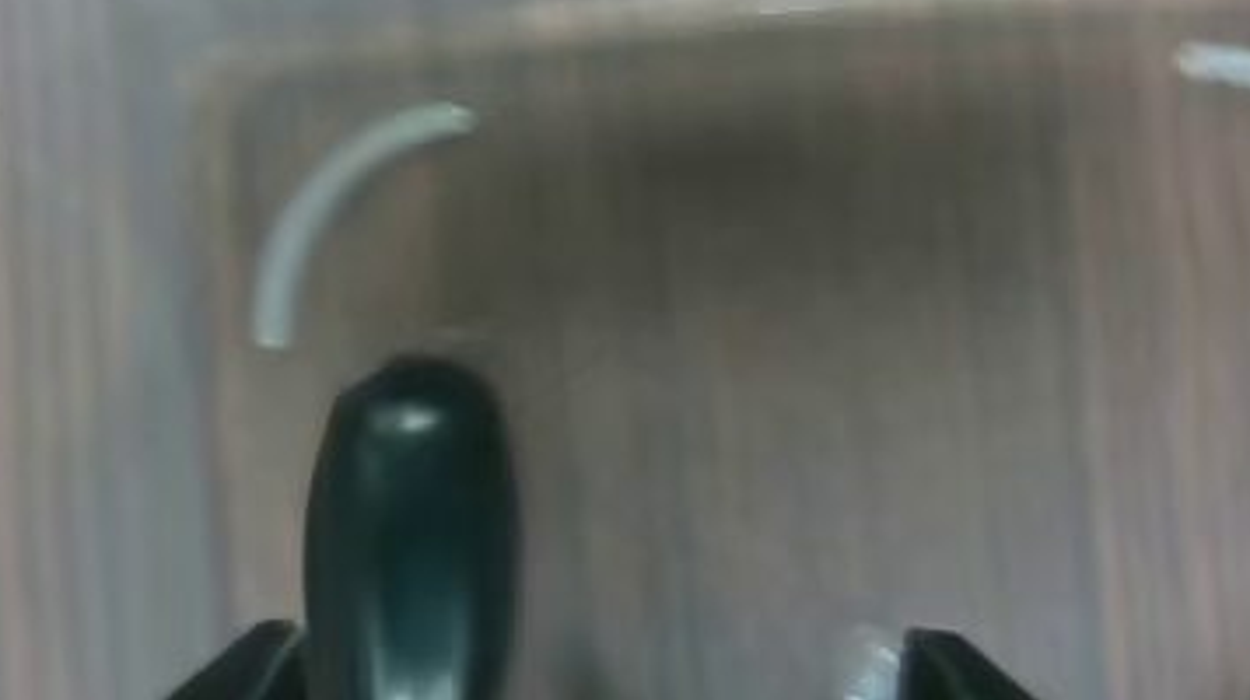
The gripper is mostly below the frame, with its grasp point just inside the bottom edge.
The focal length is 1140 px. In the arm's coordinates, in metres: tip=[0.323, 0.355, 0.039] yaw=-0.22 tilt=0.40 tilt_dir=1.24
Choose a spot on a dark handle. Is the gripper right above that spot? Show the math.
Dark handle: pixel (414, 498)
Where the gripper would land: (591, 526)
Offset right in the image ≈ -0.021 m
Offset up in the image ≈ 0.008 m
Image right, in the arm's axes = (cos(yaw), sin(yaw)) = (cos(-0.22), sin(-0.22)) = (0.976, -0.218)
Image up, in the arm's axes = (-sin(yaw), cos(yaw)) = (0.218, 0.976)
Move = offset right × image right + offset up × image up = -0.021 × (0.976, -0.218) + 0.008 × (0.218, 0.976) = (-0.019, 0.012) m
Target = tip + move = (0.323, 0.355) + (-0.019, 0.012) = (0.304, 0.367) m
Length of the move = √((-0.019)² + 0.012²) = 0.022 m
Lined up (within 0.02 m)? 0.022 ≥ 0.02, so no
